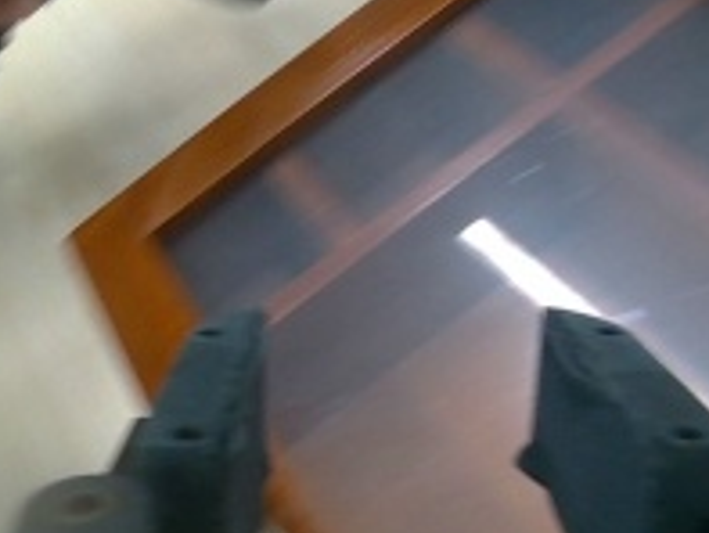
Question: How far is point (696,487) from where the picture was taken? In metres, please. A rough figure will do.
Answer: Around 0.07m.

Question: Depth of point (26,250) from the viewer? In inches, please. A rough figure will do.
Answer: Around 13in.

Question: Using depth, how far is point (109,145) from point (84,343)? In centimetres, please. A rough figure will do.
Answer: Around 10cm.

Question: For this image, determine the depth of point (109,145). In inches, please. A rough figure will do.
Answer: Around 14in.

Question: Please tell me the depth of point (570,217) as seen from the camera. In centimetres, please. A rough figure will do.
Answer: Around 24cm.

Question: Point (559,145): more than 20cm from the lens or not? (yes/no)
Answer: Yes.

